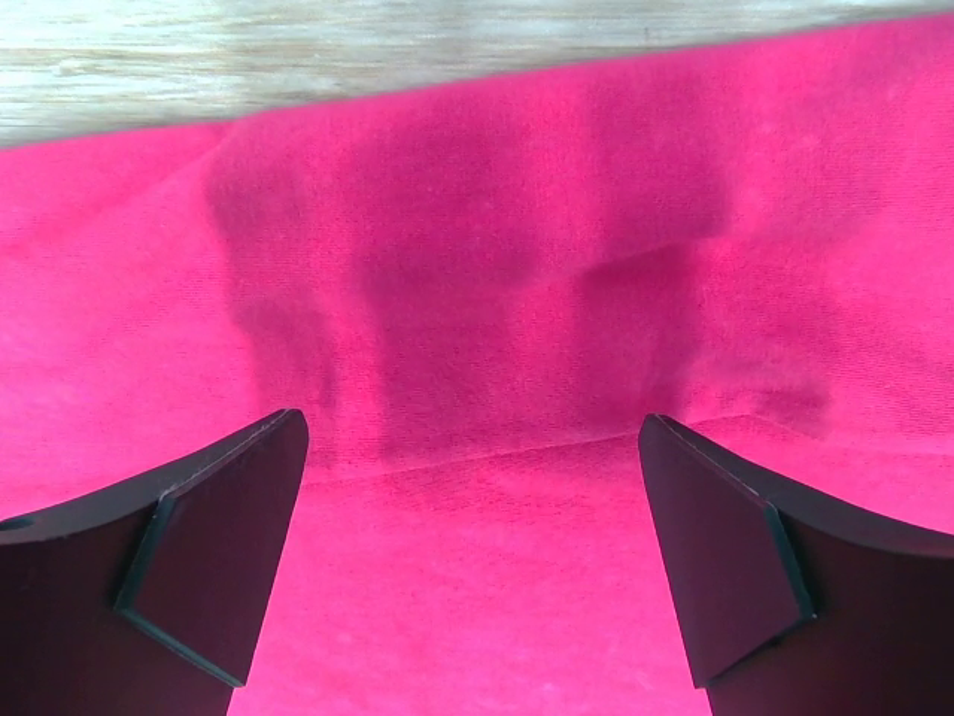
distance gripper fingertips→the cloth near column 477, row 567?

Roughly 55 millimetres.

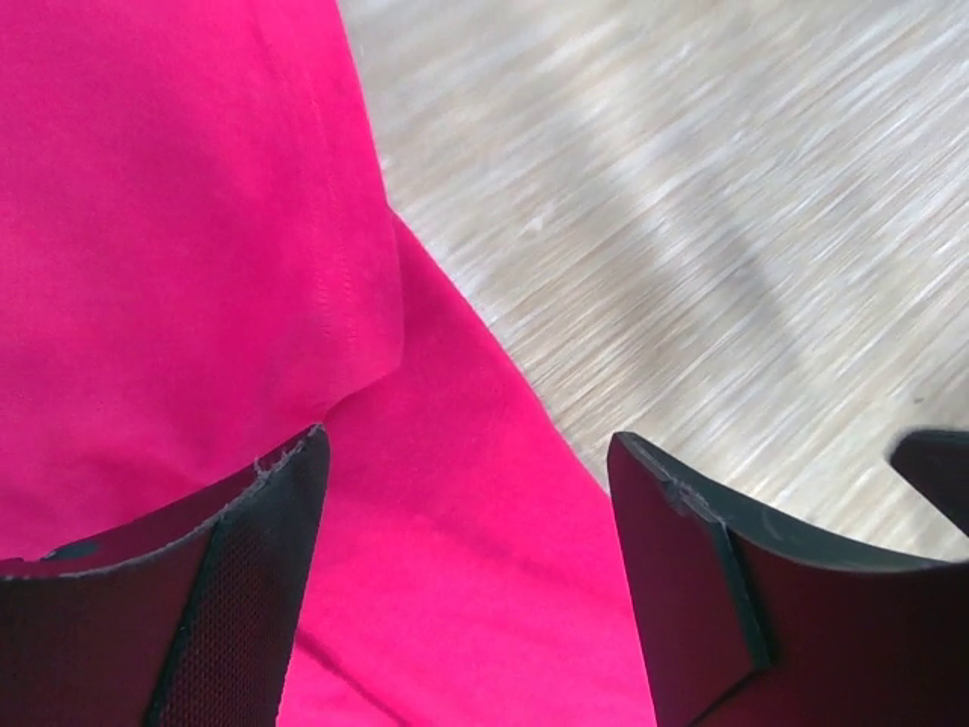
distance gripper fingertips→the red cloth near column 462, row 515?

Roughly 74 millimetres.

